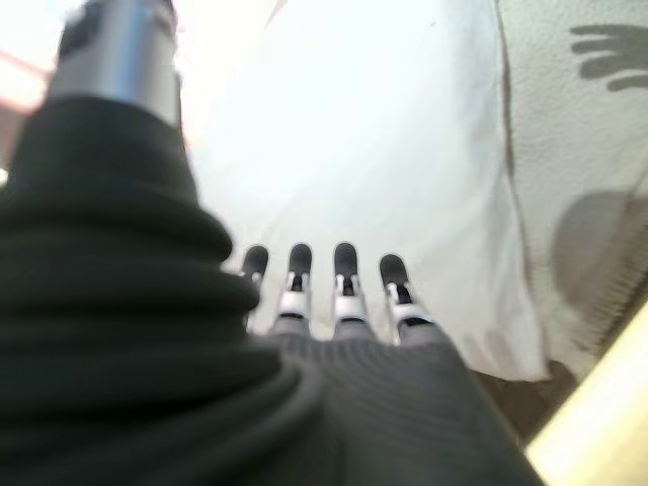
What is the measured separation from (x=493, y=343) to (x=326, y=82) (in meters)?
0.459

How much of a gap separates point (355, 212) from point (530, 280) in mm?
232

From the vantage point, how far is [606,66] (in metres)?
0.326

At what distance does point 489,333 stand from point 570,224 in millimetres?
165

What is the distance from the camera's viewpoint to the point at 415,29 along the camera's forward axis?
1.337 feet

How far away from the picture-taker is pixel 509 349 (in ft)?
1.134

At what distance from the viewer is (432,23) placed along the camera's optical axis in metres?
0.394

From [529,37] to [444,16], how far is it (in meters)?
0.105

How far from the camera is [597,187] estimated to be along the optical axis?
342 millimetres

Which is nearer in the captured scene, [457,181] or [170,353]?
[170,353]

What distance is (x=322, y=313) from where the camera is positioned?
0.459 metres

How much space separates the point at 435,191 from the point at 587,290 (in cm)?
22.6

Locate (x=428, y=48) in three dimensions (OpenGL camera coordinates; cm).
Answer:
(17.6, 26.1, -39.0)

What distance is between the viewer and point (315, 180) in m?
0.490

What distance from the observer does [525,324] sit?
1.180ft

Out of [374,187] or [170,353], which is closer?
[170,353]

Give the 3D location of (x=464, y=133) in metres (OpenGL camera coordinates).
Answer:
(0.202, 0.136, -0.355)

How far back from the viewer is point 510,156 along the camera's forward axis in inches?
14.64

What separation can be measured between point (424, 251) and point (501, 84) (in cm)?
23.4

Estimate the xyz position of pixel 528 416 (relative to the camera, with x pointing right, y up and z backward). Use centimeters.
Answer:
(33.5, -24.3, -42.3)

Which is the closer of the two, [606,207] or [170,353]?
[170,353]
